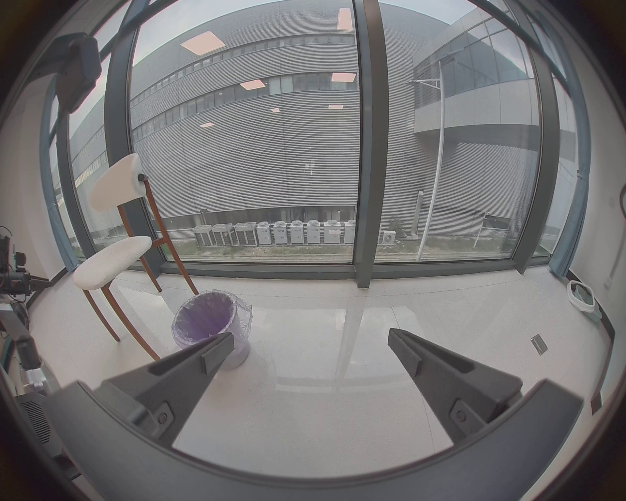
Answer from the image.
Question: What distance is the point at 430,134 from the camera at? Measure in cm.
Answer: 60.2

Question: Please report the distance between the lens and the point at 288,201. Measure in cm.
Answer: 83.3

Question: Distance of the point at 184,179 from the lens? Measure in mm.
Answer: 785

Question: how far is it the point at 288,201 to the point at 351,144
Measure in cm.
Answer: 40.3

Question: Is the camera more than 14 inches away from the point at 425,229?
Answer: Yes

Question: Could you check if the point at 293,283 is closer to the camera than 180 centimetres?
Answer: Yes

